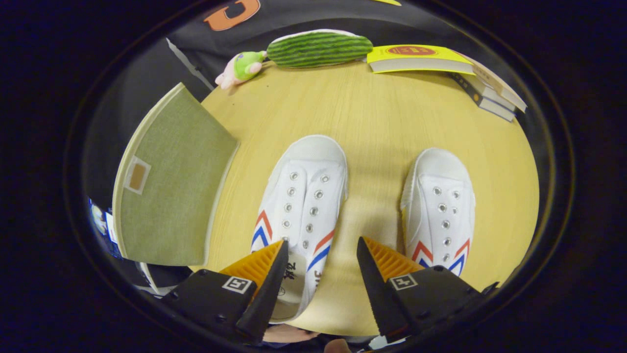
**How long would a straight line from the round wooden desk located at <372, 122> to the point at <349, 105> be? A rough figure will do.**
about 6 centimeters

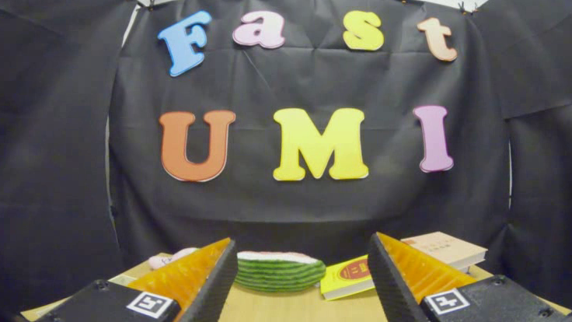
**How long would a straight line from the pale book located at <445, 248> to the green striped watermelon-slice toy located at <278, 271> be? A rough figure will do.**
about 50 centimeters

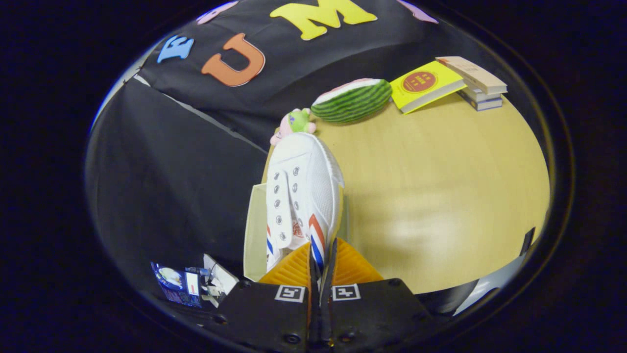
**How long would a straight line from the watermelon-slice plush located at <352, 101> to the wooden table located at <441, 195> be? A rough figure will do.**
about 39 centimeters

